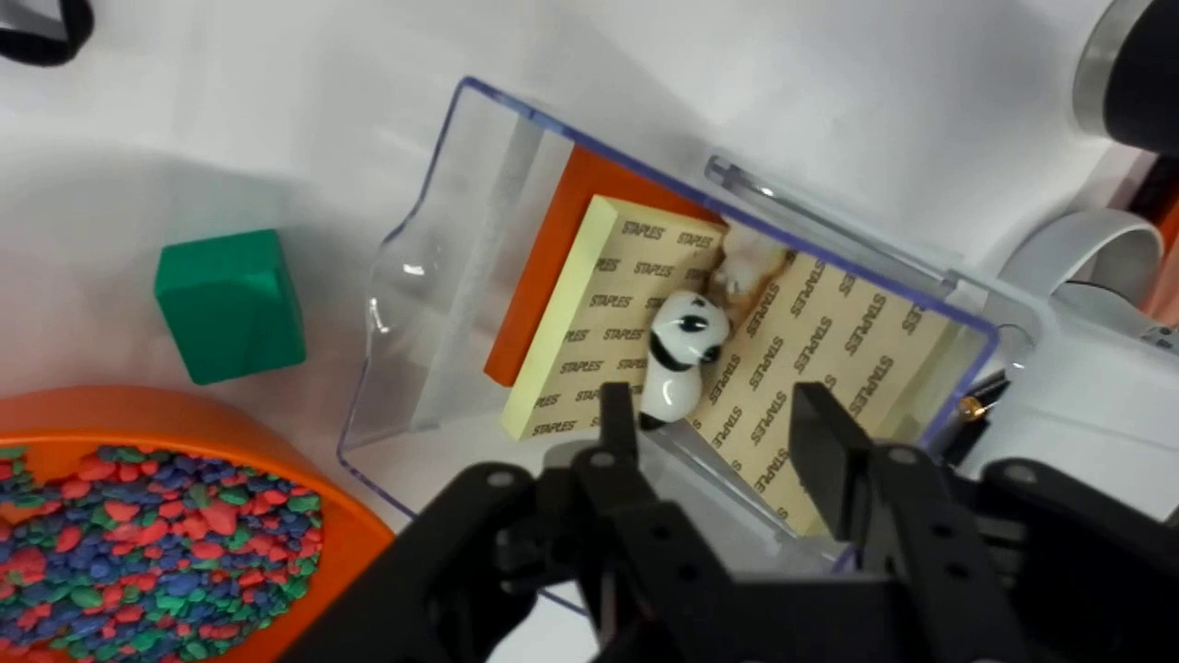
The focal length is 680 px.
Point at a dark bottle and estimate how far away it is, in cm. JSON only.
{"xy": [1138, 78], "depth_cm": 27.0}
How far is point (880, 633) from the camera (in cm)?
8.6
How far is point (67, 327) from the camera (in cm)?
19.0
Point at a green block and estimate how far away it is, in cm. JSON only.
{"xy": [229, 305], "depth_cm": 17.6}
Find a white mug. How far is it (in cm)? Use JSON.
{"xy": [1087, 249], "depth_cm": 31.4}
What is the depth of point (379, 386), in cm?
23.7
